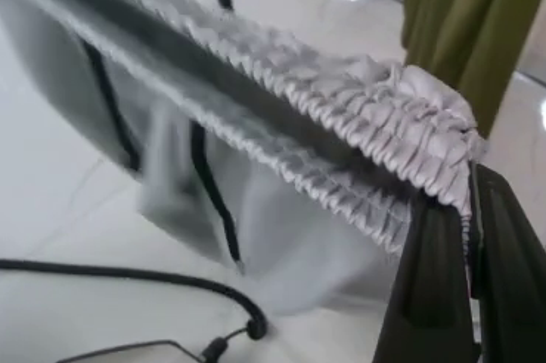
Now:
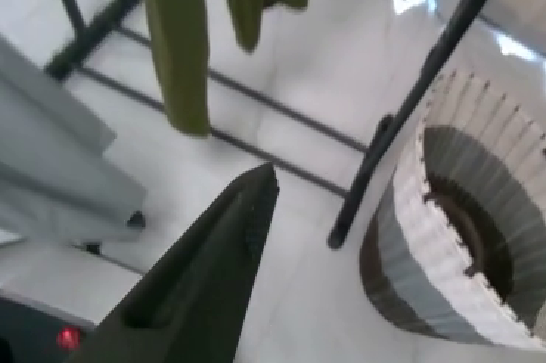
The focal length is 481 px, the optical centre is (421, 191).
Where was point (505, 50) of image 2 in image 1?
out of view
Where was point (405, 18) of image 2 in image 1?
out of view
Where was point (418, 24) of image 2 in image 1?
out of view
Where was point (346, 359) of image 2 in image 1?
out of view
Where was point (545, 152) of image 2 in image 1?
out of view
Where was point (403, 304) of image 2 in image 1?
out of view
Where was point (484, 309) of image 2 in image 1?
out of view
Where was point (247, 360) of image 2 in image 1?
out of view
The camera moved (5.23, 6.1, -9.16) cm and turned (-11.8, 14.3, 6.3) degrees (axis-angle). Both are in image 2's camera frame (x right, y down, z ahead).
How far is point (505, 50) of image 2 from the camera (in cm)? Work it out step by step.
Match in image 1: out of view, so can't triangulate
Depth by eye ~ 162.0 cm
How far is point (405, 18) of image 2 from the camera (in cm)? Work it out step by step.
Match in image 1: out of view, so can't triangulate
Depth by eye ~ 151.0 cm
